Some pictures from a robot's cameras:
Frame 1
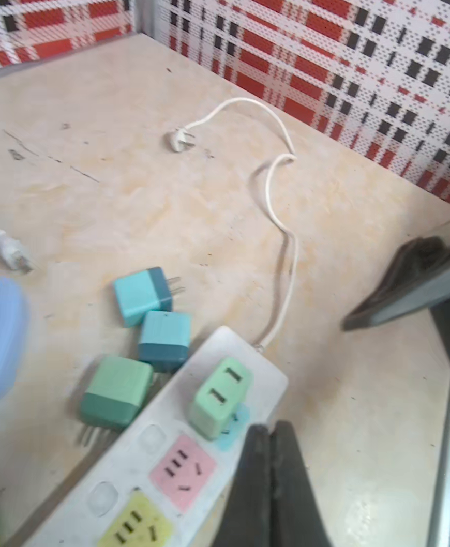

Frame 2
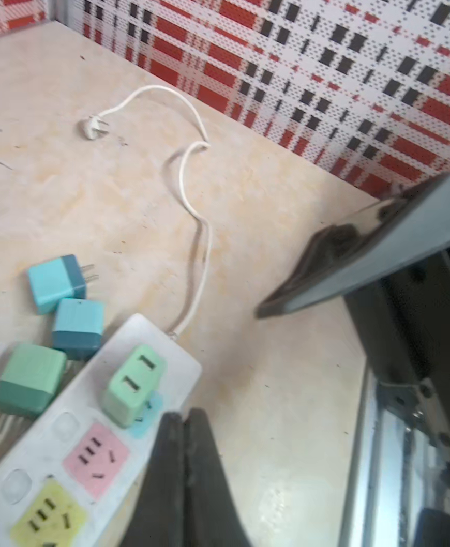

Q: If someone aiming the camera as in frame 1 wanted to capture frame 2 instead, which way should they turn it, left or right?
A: right
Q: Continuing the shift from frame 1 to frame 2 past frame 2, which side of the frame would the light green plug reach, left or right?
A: left
